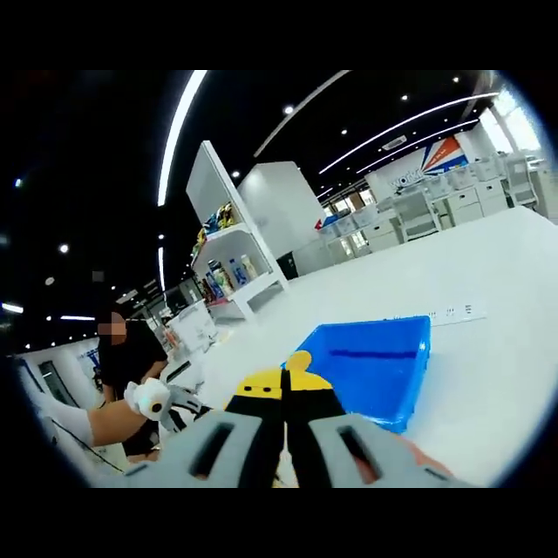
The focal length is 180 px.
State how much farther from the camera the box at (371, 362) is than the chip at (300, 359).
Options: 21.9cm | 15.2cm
15.2cm
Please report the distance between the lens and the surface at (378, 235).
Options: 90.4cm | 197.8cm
197.8cm
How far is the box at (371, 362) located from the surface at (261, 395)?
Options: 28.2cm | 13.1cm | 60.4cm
28.2cm
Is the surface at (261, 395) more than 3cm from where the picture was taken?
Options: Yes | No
Yes
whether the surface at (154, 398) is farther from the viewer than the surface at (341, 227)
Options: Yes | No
No
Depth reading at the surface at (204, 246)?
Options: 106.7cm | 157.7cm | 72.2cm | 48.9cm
106.7cm
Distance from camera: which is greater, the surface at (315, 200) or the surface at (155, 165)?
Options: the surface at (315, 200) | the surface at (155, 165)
the surface at (315, 200)
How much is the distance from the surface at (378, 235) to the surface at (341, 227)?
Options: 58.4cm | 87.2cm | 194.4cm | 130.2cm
58.4cm
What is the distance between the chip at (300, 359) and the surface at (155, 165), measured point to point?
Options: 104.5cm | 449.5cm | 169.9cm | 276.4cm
276.4cm
